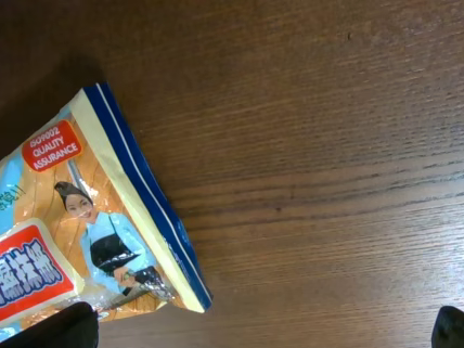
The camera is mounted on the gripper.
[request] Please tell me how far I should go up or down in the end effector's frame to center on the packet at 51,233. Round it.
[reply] Down: 3 centimeters
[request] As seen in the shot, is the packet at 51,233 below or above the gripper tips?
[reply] Above
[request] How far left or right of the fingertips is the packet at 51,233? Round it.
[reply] Left: 11 centimeters
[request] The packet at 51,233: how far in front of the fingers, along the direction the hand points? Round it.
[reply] 9 centimeters
